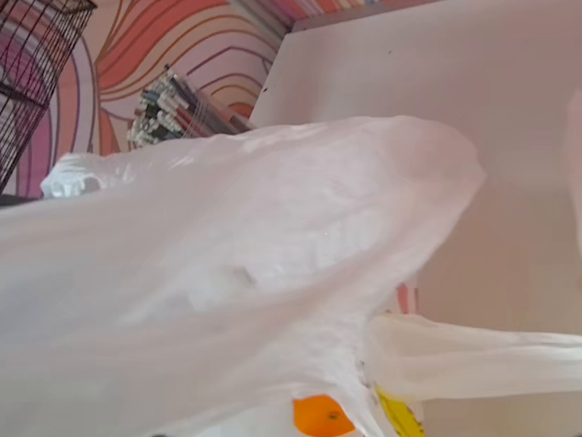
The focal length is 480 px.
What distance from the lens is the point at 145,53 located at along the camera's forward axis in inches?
28.87

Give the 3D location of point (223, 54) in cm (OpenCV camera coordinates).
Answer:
(-10.4, -25.1, 79.5)

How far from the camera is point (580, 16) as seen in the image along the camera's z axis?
390 mm

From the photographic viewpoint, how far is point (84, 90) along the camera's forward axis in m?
0.70

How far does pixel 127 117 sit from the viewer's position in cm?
73.3

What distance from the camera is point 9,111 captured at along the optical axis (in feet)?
2.10

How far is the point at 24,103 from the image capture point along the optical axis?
64.2 centimetres

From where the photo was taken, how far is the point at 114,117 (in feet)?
2.37

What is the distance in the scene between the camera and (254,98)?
33.15 inches

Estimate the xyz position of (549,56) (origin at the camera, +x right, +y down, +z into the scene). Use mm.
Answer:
(239, -140, 401)

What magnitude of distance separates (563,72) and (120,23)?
591 millimetres

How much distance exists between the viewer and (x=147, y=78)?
74.0cm

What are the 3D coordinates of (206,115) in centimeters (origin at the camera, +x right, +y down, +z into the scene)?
(-8.9, -10.9, 55.1)
